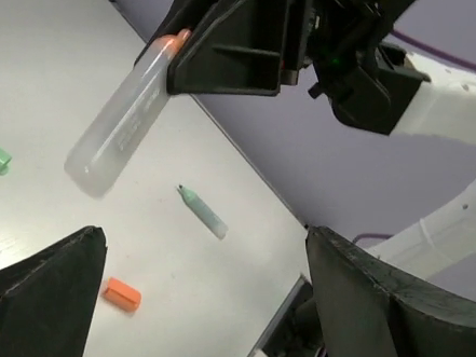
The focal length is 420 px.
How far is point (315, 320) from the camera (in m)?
0.603
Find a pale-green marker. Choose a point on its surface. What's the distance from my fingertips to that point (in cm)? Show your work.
Where the fingertips would meet: pixel (204, 233), depth ~ 14.9 cm
Pale-green marker: pixel (194, 203), depth ~ 65.8 cm
Forward = object depth - fingertip depth = 65.8 - 14.9 = 50.9 cm
Right of the fingertips ~ -3.5 cm
Down from the fingertips ~ 0.9 cm
Distance = sqrt(forward**2 + right**2 + down**2) = sqrt(50.9**2 + (-3.5)**2 + 0.9**2) = 51.0 cm
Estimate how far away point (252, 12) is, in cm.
23.1
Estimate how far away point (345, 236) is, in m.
0.876
